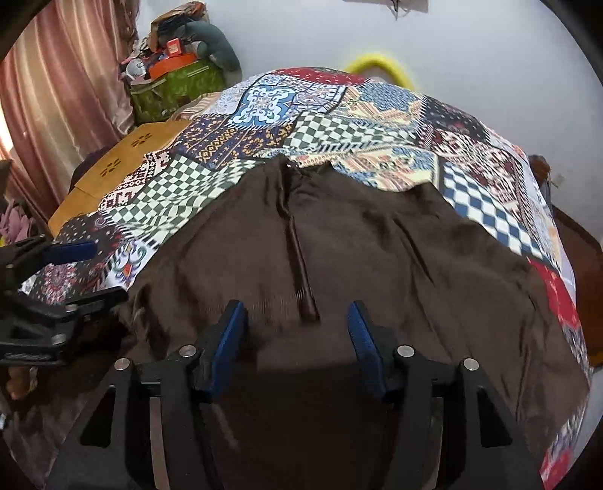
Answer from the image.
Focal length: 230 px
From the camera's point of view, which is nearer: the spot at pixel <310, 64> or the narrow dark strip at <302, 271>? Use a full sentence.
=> Weighing the spot at pixel <310, 64> against the narrow dark strip at <302, 271> for camera distance, the nearer is the narrow dark strip at <302, 271>.
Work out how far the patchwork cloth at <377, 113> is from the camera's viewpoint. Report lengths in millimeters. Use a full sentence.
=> From the lens, the patchwork cloth at <377, 113> is about 382 millimeters away.
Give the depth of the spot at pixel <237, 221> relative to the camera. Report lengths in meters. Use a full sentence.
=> The estimated depth of the spot at pixel <237, 221> from the camera is 0.164 meters.
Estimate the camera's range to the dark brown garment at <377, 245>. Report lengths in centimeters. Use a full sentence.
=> Relative to the camera, the dark brown garment at <377, 245> sits at a depth of 14.4 centimeters.
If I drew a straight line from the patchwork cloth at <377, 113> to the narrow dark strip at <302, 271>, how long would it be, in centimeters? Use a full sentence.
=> Going straight from the patchwork cloth at <377, 113> to the narrow dark strip at <302, 271> covers 40.9 centimeters.
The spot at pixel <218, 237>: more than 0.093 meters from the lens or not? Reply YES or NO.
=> YES.
